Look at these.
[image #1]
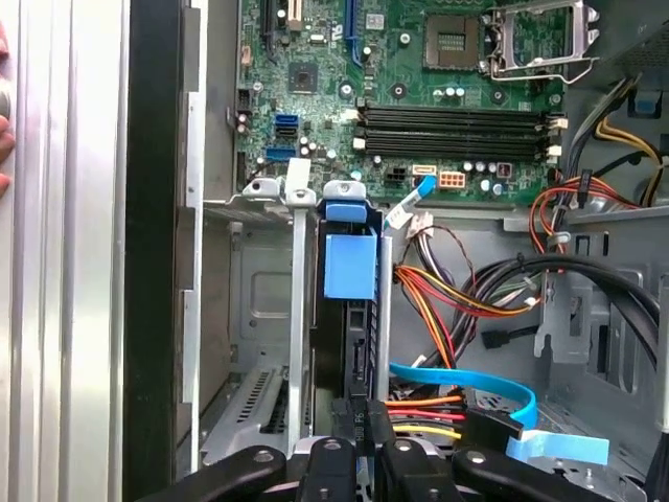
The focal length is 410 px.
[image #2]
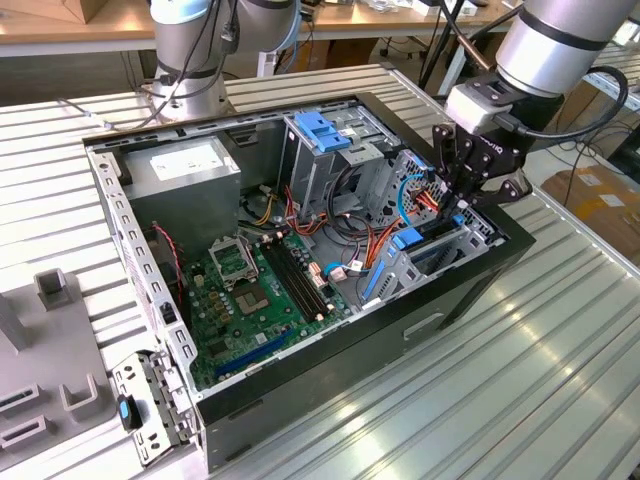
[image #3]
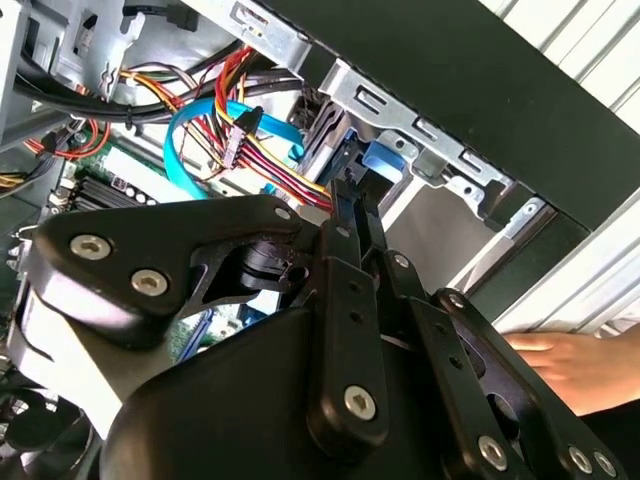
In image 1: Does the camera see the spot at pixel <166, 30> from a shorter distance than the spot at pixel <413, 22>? Yes
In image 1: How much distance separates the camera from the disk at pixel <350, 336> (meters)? 0.178 m
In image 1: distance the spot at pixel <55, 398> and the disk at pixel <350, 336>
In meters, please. 0.289 m
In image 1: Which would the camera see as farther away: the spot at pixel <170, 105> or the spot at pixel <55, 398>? The spot at pixel <55, 398>
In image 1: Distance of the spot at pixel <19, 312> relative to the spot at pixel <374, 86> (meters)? 0.332 m
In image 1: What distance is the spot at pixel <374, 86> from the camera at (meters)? 0.310 m
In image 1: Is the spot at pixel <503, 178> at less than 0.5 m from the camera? Yes
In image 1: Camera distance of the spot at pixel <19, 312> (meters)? 0.327 m
